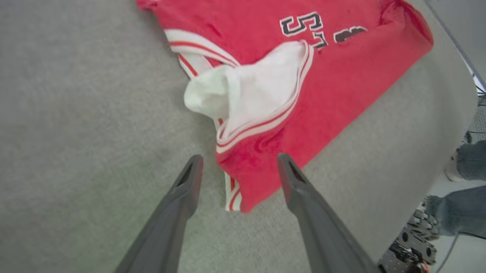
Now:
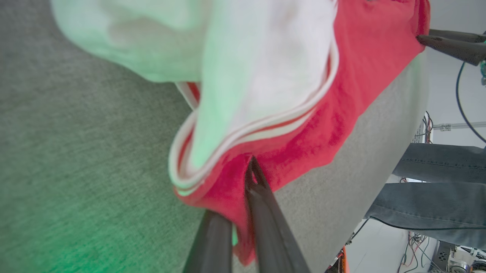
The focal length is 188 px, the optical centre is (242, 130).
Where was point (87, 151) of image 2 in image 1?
[203, 157]
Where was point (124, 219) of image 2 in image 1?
[219, 189]
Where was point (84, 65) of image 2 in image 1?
[199, 121]
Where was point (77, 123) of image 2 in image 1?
[198, 145]
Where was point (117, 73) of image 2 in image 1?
[211, 122]
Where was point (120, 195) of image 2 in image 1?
[217, 177]
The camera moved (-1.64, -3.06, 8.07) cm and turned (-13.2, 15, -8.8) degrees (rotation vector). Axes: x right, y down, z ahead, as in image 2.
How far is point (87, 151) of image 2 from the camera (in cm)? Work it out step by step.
In image 1: (203, 157)
Lens distortion: small
Without the rotation = (203, 157) rotated by (13.2, -15, 8.8) degrees = (147, 103)
Parallax in x = 147 - 87 = 60 px
Pixels from centre = 147 - 242 = -95 px
Depth = (focal length · move right - pixels from centre · move ahead) / parallax = (188 · (-1.64) - (-95) · 8.07) / 60 = (-308.32 - (-766.65)) / 60 = 458.33 / 60 = 7.6 cm
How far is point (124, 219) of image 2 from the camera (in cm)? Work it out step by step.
In image 1: (219, 189)
Lens distortion: small
Without the rotation = (219, 189) rotated by (13.2, -15, 8.8) degrees = (162, 138)
Parallax in y = 138 - 219 = -81 px
Pixels from centre = 138 - 130 = 8 px
Depth = (focal length · move down - pixels from centre · move ahead) / parallax = (188 · (-3.06) - 8 · 8.07) / (-81) = (-575.28 - 64.56) / (-81) = -639.84 / (-81) = 7.9 cm
